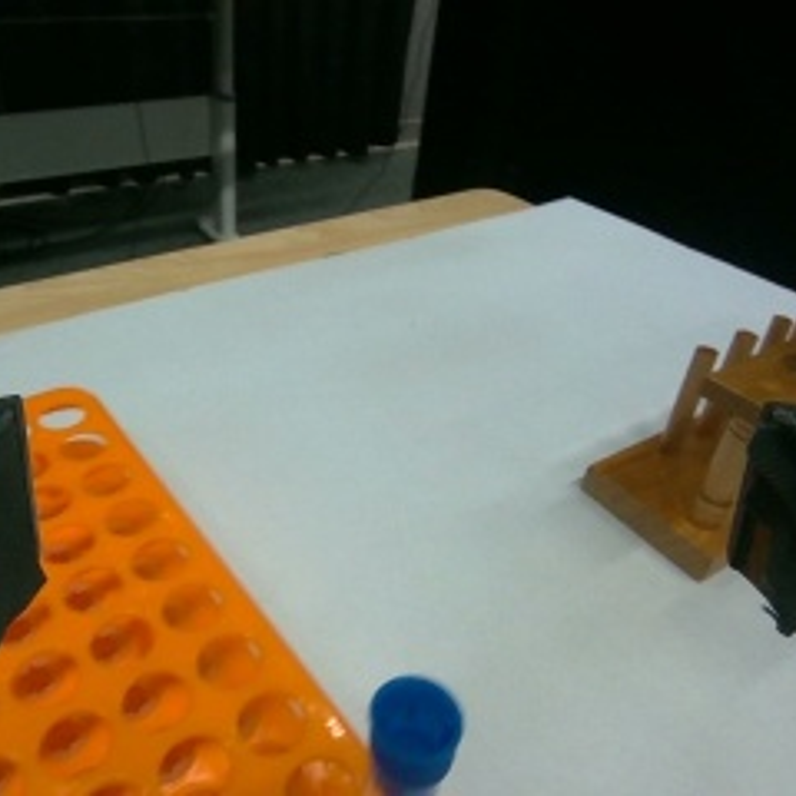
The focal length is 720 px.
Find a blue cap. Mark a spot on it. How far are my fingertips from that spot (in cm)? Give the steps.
Where the fingertips would meet: at (376, 447), depth ≈ 11.4 cm
Blue cap: at (416, 714), depth ≈ 12.6 cm
Ahead = object depth − fingertip depth = 12.6 − 11.4 = 1.2 cm
Right of the fingertips ≈ 0.8 cm
Down from the fingertips ≈ 4.8 cm
Straight-line distance = √(ahead² + right² + down²) = √(1.2² + 0.8² + 4.8²) = 5.0 cm
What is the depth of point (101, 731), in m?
0.189
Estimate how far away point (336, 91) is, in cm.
252.3
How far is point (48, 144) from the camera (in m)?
1.694
